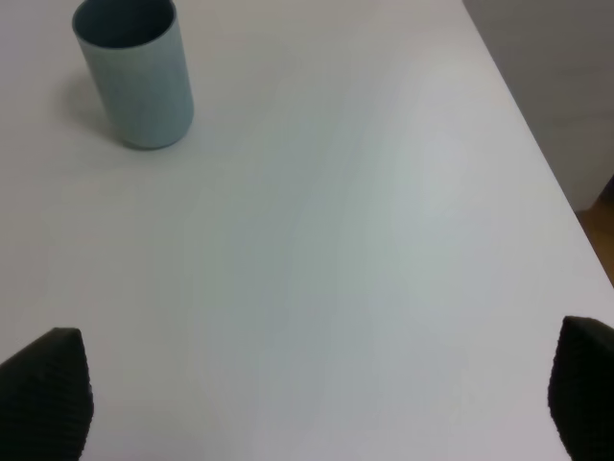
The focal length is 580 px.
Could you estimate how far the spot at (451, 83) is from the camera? I'd say 54.8 centimetres.
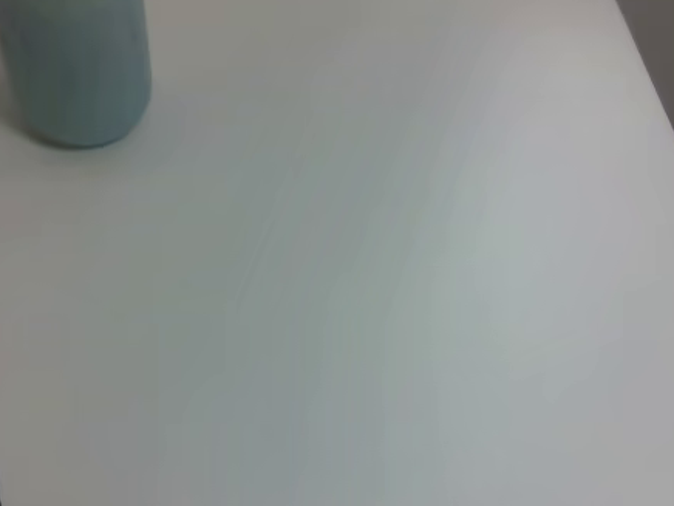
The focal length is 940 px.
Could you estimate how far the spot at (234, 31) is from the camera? I'd say 54.7 centimetres.
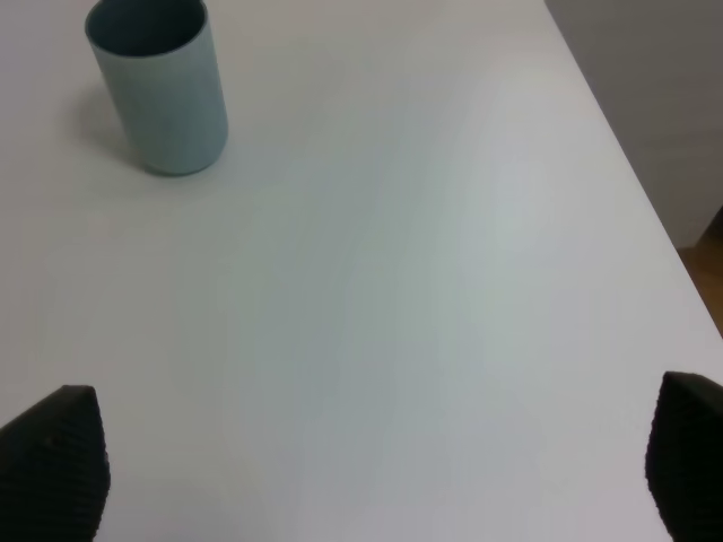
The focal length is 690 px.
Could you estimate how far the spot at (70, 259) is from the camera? I'd say 42.5 centimetres.
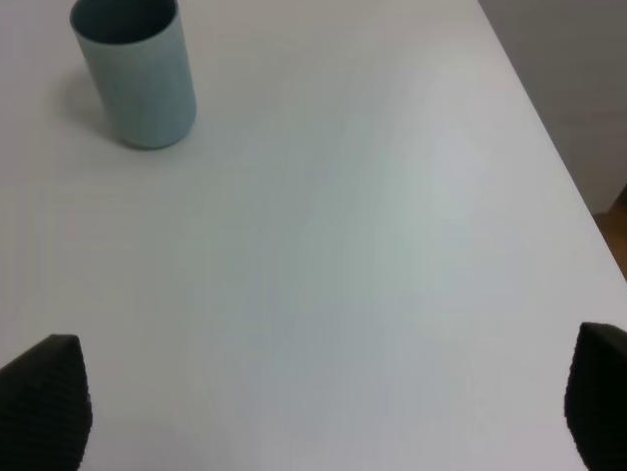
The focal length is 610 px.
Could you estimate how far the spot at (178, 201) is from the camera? I'd say 44.5 centimetres.
